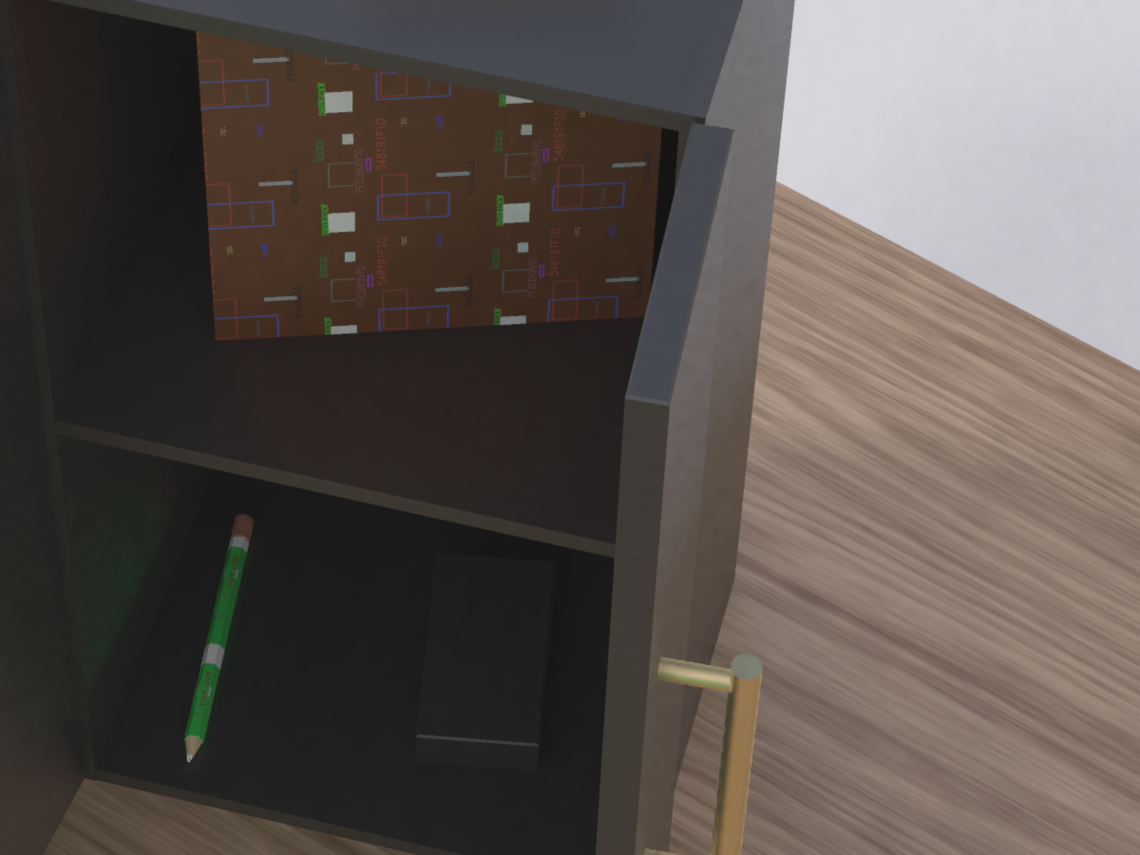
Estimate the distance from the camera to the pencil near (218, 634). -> Estimated at 5.7 ft.
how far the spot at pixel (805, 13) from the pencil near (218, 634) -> Estimated: 4.4 ft.
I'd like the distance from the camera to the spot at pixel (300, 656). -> 5.7 ft from the camera.
